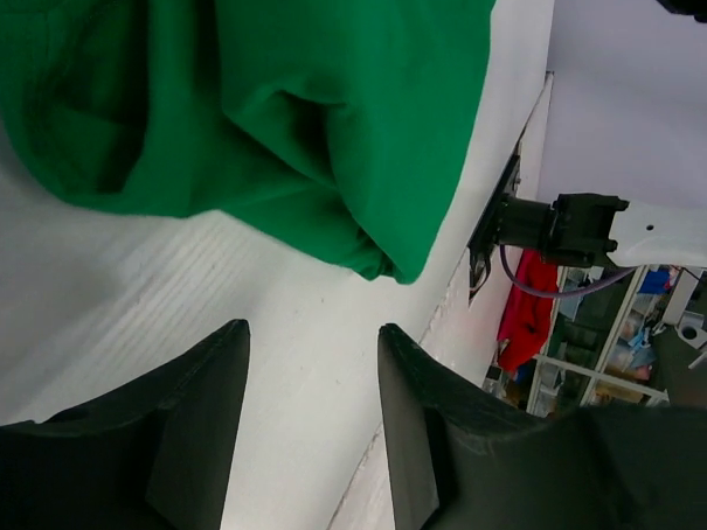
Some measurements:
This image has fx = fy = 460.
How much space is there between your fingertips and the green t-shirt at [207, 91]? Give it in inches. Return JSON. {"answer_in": 3.2}
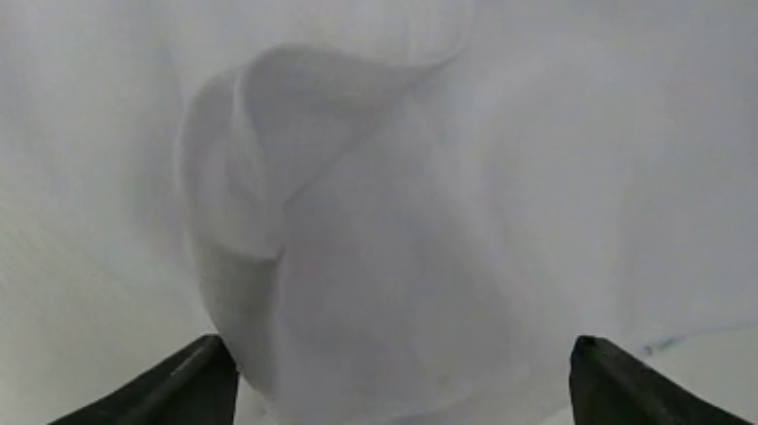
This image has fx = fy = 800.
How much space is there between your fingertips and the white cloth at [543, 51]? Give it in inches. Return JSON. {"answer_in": 3.2}
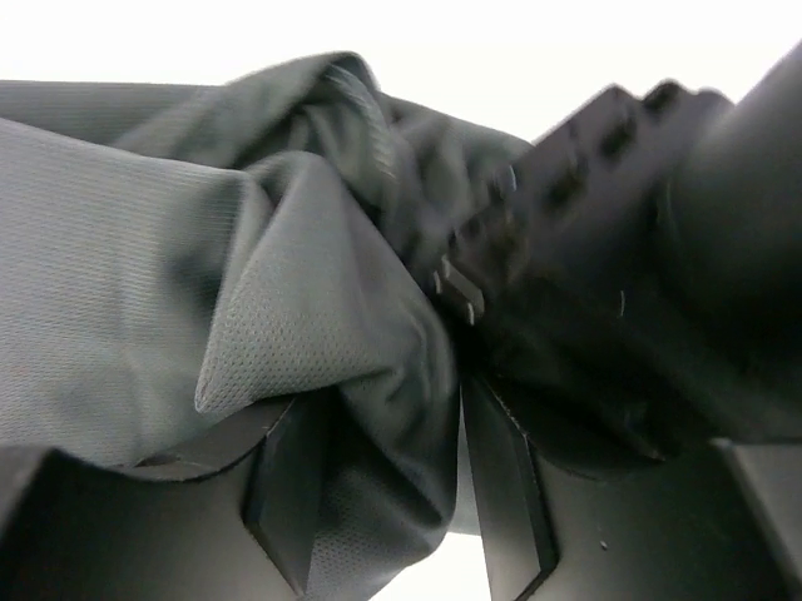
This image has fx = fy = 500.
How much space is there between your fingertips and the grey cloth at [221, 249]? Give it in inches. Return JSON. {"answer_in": 2.4}
